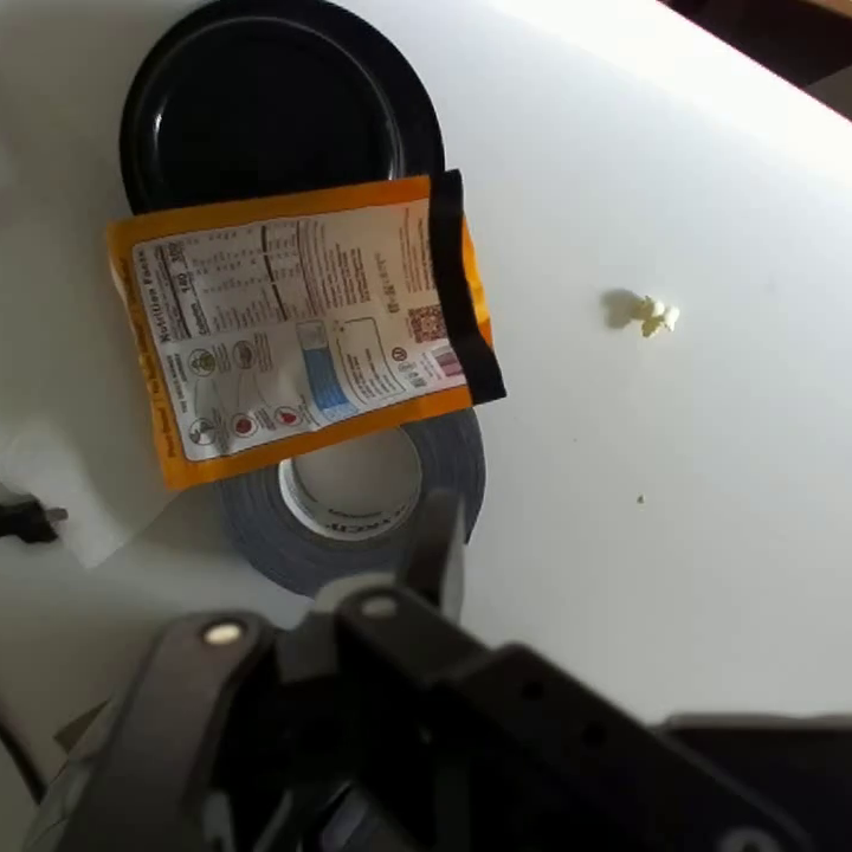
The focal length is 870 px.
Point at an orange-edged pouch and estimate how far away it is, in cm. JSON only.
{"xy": [304, 297], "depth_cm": 43.7}
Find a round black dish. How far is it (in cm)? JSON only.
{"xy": [278, 104], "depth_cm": 45.2}
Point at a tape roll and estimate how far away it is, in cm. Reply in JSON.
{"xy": [310, 546], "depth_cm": 50.4}
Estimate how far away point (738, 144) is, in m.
0.52
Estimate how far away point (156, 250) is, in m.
0.45
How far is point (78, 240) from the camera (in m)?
0.50
